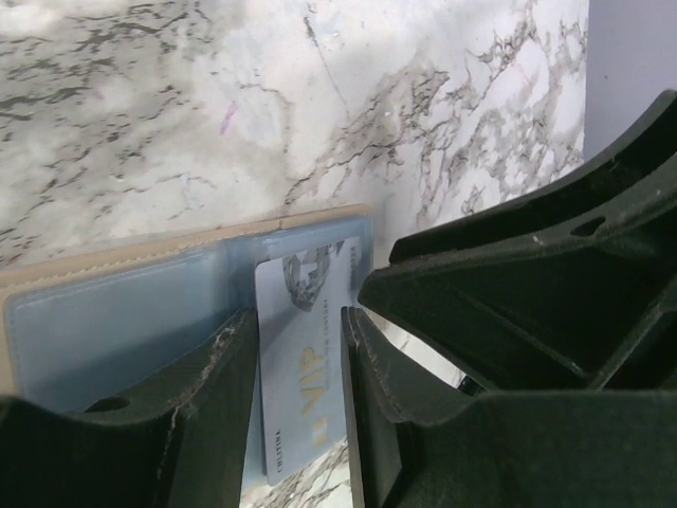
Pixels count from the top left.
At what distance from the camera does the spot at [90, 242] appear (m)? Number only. 0.116
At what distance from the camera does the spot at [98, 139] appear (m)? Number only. 0.114
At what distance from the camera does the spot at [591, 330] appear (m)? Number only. 0.139
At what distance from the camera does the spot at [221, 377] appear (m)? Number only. 0.089
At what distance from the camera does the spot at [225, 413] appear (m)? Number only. 0.089
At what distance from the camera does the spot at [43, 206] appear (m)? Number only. 0.107
